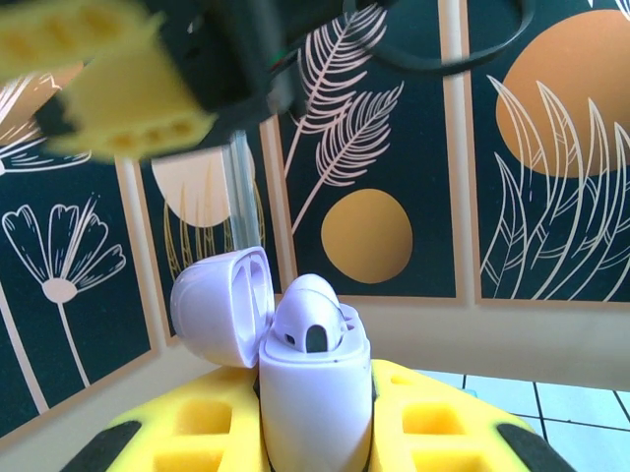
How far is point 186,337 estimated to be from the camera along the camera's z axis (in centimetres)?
7.2

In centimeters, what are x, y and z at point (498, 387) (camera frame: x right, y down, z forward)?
(28.3, 22.8, 58.9)

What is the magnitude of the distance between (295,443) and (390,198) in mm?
661

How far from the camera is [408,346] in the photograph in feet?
2.411

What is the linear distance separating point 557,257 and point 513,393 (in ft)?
0.731

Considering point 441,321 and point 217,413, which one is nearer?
point 217,413

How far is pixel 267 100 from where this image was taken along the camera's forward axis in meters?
0.148

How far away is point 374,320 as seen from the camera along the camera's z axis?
29.72 inches

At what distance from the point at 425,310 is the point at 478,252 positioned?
0.467ft

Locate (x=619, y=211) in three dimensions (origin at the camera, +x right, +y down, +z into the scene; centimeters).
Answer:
(45.0, -3.9, 56.5)

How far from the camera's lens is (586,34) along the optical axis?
0.541m

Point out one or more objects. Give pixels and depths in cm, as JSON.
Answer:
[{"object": "purple charging case", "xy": [313, 394], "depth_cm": 6.0}]

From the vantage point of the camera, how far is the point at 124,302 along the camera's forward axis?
56.2 cm

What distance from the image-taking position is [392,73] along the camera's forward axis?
0.654 meters

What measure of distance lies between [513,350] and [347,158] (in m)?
0.441

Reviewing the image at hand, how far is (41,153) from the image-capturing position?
18.28 inches

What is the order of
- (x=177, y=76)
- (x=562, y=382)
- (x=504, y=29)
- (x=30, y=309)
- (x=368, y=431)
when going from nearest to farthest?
(x=368, y=431) < (x=177, y=76) < (x=30, y=309) < (x=504, y=29) < (x=562, y=382)

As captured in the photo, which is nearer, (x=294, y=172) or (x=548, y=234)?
(x=548, y=234)
